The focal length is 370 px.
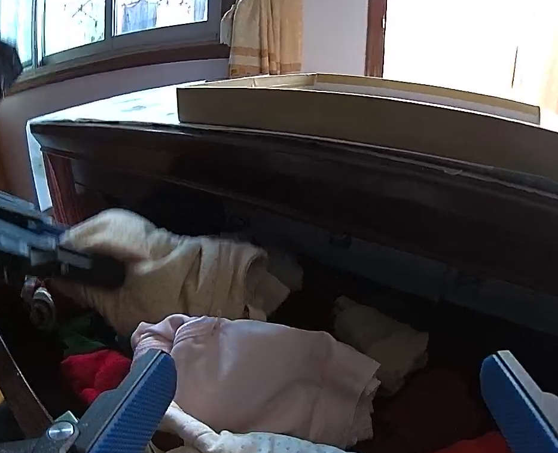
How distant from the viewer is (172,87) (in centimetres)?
69.0

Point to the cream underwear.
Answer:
(180,266)

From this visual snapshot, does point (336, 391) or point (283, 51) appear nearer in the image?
point (336, 391)

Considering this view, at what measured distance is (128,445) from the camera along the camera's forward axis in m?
0.072

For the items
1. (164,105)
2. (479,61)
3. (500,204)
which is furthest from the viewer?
(479,61)

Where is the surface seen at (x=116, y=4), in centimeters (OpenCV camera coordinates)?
(-78.4, -102.2, 135.2)

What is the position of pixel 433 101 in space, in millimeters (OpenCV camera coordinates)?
(175, -149, 384)

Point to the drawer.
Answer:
(7, 373)

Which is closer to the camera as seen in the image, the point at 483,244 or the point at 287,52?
the point at 483,244

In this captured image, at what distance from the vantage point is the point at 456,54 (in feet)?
6.533

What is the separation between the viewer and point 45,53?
4.994 feet

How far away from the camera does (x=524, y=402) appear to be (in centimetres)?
6.8

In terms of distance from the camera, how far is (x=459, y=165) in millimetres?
175

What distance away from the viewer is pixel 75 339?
0.724 feet

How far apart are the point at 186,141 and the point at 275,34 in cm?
106.3

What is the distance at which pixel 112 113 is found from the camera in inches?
15.86

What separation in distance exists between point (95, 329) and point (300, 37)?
1.234 m

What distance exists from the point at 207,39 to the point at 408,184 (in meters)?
1.356

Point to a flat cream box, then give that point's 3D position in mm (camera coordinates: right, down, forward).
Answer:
(384, 116), at (57, -62, 192)

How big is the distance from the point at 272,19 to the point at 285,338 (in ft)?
4.016
